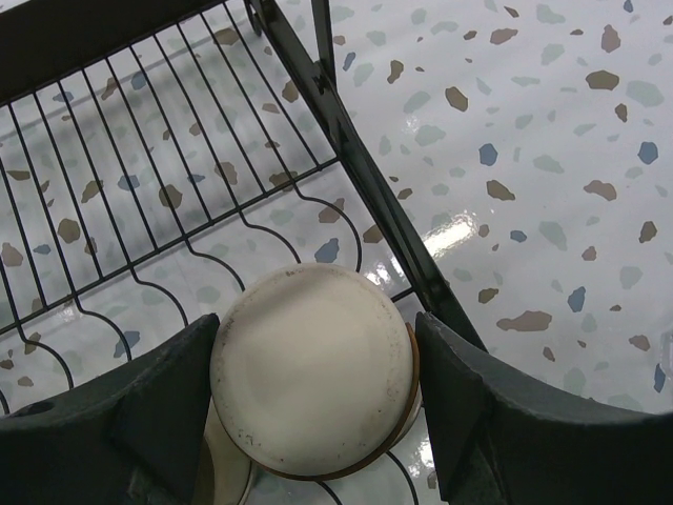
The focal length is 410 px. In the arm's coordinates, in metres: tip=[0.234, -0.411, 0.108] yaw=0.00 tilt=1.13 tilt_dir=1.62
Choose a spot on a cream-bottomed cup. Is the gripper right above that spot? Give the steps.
Cream-bottomed cup: pixel (313, 368)
Where the gripper would land: (320, 323)
Offset right in the picture ≈ 0.000 m
Offset up in the picture ≈ -0.016 m
Picture right, in the arm's axes = (cos(yaw), sin(yaw)) = (cos(0.00), sin(0.00)) = (1.000, 0.000)
Picture up, in the arm's axes = (-sin(yaw), cos(yaw)) = (0.000, 1.000)
Move = offset right × picture right + offset up × picture up = 0.000 × (1.000, 0.000) + (-0.016) × (0.000, 1.000) = (0.000, -0.016) m
Target = tip + move = (0.234, -0.411) + (0.000, -0.016) = (0.234, -0.427) m
Length of the move = √(0.000² + (-0.016)²) = 0.016 m
Lined up (within 0.02 m)? 0.016 < 0.02, so yes
